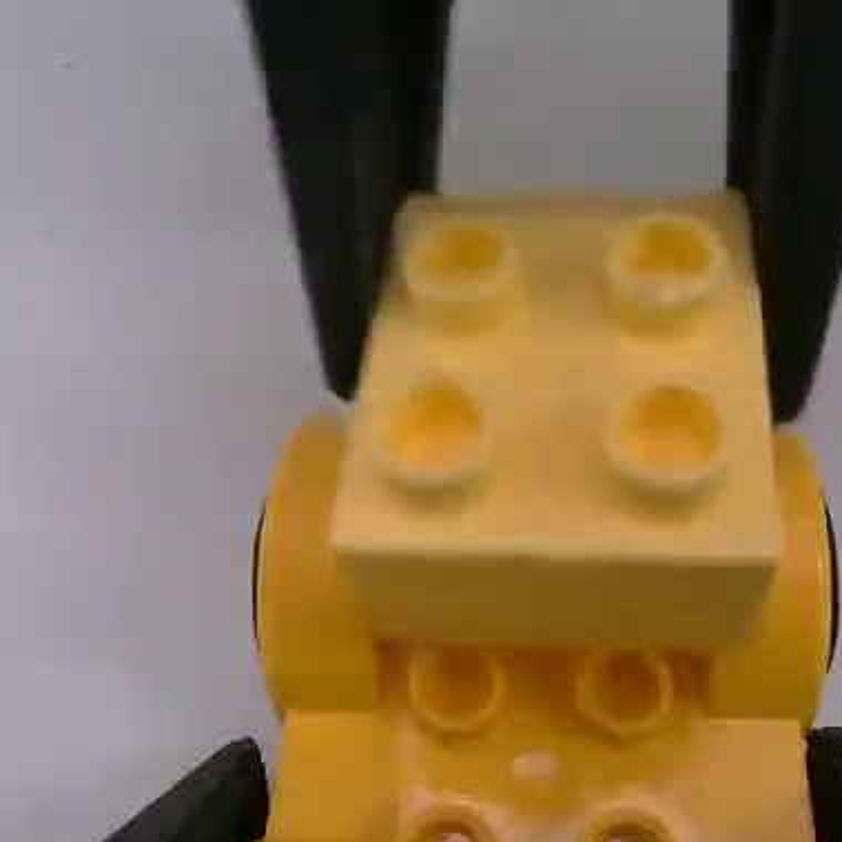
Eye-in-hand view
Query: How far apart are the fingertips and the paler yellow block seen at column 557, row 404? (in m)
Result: The paler yellow block seen at column 557, row 404 lies roughly 0.047 metres from the fingertips.
